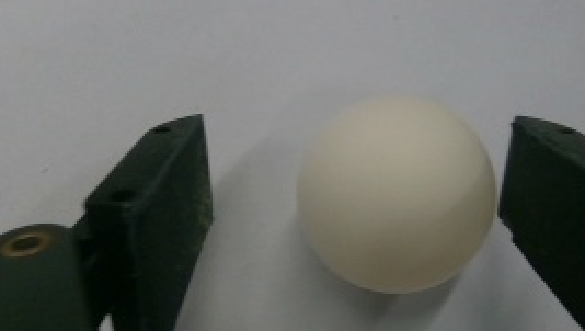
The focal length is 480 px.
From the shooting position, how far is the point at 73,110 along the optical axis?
0.403 ft

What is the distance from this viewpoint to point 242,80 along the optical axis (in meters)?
0.130

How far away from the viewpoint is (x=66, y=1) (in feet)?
0.452

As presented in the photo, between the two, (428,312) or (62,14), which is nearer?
(428,312)

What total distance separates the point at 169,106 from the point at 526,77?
103mm

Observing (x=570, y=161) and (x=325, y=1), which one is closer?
(x=570, y=161)

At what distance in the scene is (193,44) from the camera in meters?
0.134

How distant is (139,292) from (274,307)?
41 mm

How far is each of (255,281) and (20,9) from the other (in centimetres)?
9.8

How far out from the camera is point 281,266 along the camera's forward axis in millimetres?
109

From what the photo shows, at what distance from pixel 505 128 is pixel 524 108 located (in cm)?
1.0

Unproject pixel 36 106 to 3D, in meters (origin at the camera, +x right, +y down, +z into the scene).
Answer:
(-0.063, -0.014, 0.123)

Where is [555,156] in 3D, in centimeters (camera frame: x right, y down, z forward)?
(4.7, -0.2, 8.1)

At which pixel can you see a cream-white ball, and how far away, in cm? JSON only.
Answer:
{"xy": [397, 193], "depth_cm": 8.0}

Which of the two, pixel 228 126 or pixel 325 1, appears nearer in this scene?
pixel 228 126

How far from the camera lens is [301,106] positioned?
0.128 m

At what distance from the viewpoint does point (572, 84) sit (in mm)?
139

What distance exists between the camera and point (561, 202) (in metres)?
0.079
